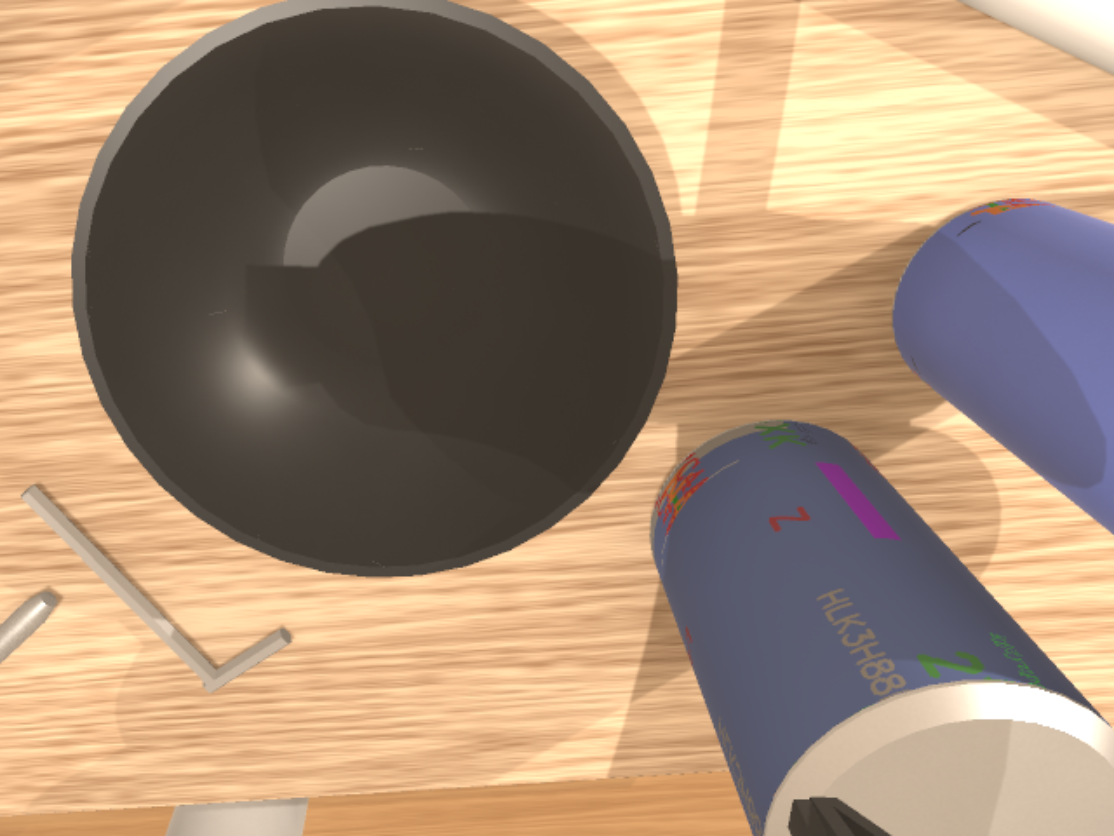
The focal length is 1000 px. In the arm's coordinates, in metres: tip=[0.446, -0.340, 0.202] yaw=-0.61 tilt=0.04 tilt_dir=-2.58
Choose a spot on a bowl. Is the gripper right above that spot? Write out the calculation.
Bowl: at (375, 284)
Spot straight below the gripper: (399, 333)
Offset right in the picture ≈ -0.006 m
Offset up in the picture ≈ 0.013 m
Picture right, in the arm's axes = (cos(yaw), sin(yaw)) = (cos(-0.61), sin(-0.61)) = (0.820, -0.573)
Picture up, in the arm's axes = (-sin(yaw), cos(yaw)) = (0.573, 0.820)
Move = offset right × picture right + offset up × picture up = -0.006 × (0.820, -0.573) + 0.013 × (0.573, 0.820) = (0.003, 0.014) m
Goal = tip + move = (0.446, -0.340) + (0.003, 0.014) = (0.449, -0.326) m
Length of the move = √(0.003² + 0.014²) = 0.014 m
Lined up (within 0.02 m)? 0.014 < 0.02, so yes
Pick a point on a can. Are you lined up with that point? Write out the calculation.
Can: at (869, 653)
Spot straight below the gripper: (399, 333)
Offset right in the picture ≈ 0.090 m
Offset up in the picture ≈ -0.025 m
Picture right, in the arm's axes = (cos(yaw), sin(yaw)) = (cos(-0.61), sin(-0.61)) = (0.820, -0.573)
Picture up, in the arm's axes = (-sin(yaw), cos(yaw)) = (0.573, 0.820)
Move = offset right × picture right + offset up × picture up = 0.090 × (0.820, -0.573) + (-0.025) × (0.573, 0.820) = (0.059, -0.072) m
Goal = tip + move = (0.446, -0.340) + (0.059, -0.072) = (0.505, -0.412) m
Length of the move = √(0.059² + (-0.072)²) = 0.093 m
Lined up (within 0.02 m)? 0.093 ≥ 0.02, so no
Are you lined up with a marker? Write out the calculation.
Marker: at (1102, 35)
Spot straight below the gripper: (399, 333)
Offset right in the picture ≈ 0.157 m
Offset up in the picture ≈ 0.078 m
Picture right, in the arm's axes = (cos(yaw), sin(yaw)) = (cos(-0.61), sin(-0.61)) = (0.820, -0.573)
Picture up, in the arm's axes = (-sin(yaw), cos(yaw)) = (0.573, 0.820)
Move = offset right × picture right + offset up × picture up = 0.157 × (0.820, -0.573) + 0.078 × (0.573, 0.820) = (0.173, -0.026) m
Goal = tip + move = (0.446, -0.340) + (0.173, -0.026) = (0.619, -0.366) m
Length of the move = √(0.173² + (-0.026)²) = 0.175 m
Lined up (within 0.02 m)? 0.175 ≥ 0.02, so no
